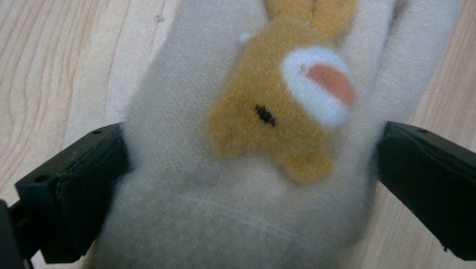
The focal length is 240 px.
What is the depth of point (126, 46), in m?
0.111
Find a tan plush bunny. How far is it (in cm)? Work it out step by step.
Position in the image: (280, 112)
Edges: (238, 62), (353, 98)
Apparent size = sqrt((353 - 238)^2 + (98 - 62)^2) = 121 px
Physical size: about 2.8 cm
Distance = focal length * physical size / apparent size = 240 * 2.8 / 121 = 5.6 cm
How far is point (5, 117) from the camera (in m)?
0.106
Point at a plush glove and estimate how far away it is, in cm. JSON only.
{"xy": [212, 211], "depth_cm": 5.8}
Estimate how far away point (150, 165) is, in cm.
6.1
